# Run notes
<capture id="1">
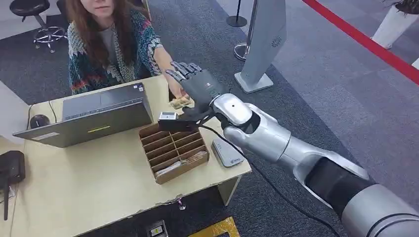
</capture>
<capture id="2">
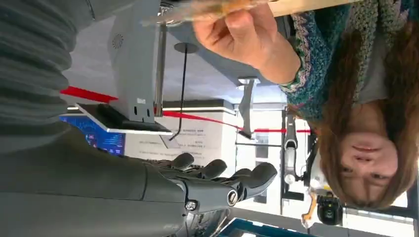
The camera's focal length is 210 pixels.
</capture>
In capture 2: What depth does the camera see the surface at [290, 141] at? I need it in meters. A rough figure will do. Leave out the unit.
1.9
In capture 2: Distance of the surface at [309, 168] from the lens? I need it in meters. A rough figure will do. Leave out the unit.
1.9
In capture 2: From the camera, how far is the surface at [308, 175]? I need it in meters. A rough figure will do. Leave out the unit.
1.8
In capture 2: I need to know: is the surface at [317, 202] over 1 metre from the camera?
yes
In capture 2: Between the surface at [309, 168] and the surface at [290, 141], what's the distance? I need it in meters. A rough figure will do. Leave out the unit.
0.3
